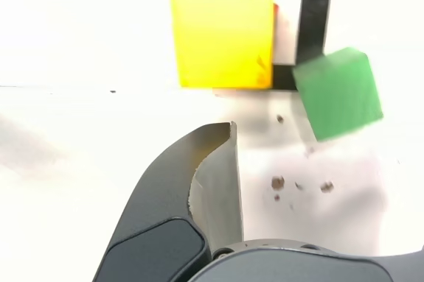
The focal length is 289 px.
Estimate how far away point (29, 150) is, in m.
0.248
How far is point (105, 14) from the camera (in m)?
0.190
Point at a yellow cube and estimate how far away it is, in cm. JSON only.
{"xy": [222, 34], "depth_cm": 11.4}
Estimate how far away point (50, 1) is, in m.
0.190
